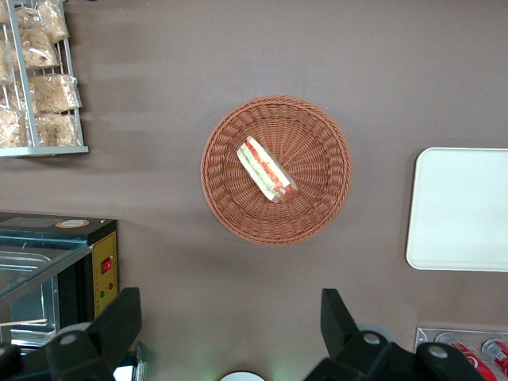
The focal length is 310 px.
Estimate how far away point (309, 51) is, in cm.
61.0
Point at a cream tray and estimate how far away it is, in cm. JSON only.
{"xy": [459, 210], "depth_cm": 65.2}
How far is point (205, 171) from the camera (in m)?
0.60
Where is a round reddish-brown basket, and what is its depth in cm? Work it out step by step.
Location: (317, 159)
Edge pixels: (201, 174), (352, 166)
Size in the image = √((352 - 201)² + (174 - 166)²) = 151 px
True size ≈ 29.2 cm
Depth = focal length · true size / size in the image = 310 · 29.2 / 151 = 59.9 cm
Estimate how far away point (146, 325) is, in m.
0.73
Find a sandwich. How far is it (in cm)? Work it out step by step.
Location: (266, 171)
Edge pixels: (253, 180), (275, 160)
Size in the image = √((275 - 253)² + (180 - 160)²) = 30 px
True size ≈ 5.4 cm
Depth = focal length · true size / size in the image = 310 · 5.4 / 30 = 55.8 cm
